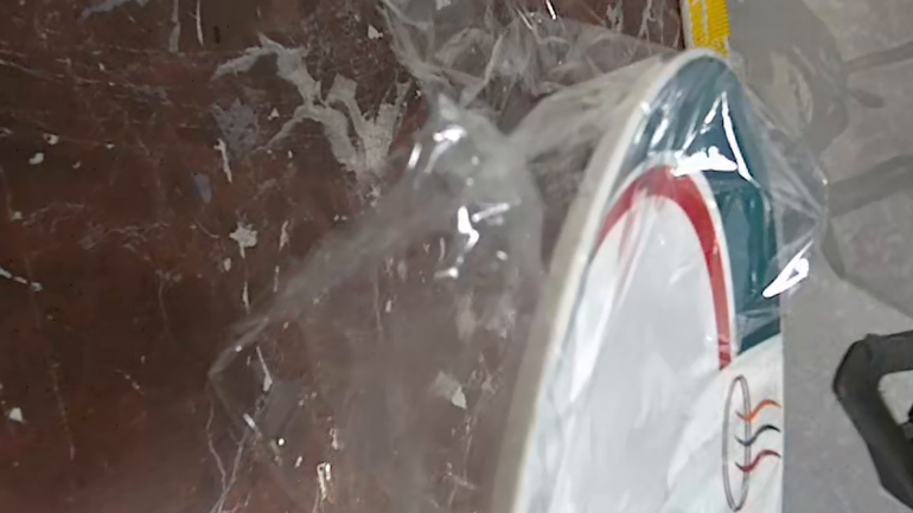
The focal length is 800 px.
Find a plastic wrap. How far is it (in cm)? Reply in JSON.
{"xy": [504, 388], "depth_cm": 8.2}
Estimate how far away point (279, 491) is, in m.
0.267
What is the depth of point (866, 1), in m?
0.677
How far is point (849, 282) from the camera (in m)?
0.696
